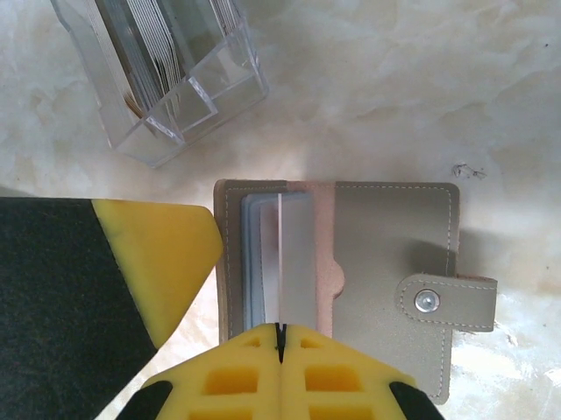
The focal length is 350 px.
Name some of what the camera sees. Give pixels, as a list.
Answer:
- clear box [189,122]

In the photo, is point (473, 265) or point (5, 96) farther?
point (5, 96)

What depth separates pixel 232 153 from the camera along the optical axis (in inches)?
8.06

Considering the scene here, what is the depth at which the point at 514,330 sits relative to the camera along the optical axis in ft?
0.521

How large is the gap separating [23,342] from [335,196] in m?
0.119

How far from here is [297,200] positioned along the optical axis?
13.9cm

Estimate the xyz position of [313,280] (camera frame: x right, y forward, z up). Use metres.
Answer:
(0.014, 0.150, -0.029)

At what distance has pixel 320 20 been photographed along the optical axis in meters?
0.178

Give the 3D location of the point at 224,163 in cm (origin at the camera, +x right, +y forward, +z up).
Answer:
(-3.4, 20.8, 3.0)

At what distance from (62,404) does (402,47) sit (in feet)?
0.601

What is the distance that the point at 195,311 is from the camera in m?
0.227

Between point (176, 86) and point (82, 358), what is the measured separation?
0.118 meters

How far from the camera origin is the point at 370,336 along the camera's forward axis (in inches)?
5.96

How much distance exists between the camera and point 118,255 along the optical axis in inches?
2.96

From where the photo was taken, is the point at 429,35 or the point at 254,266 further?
the point at 429,35

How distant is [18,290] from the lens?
0.064m

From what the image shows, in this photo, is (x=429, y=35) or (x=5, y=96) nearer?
(x=429, y=35)
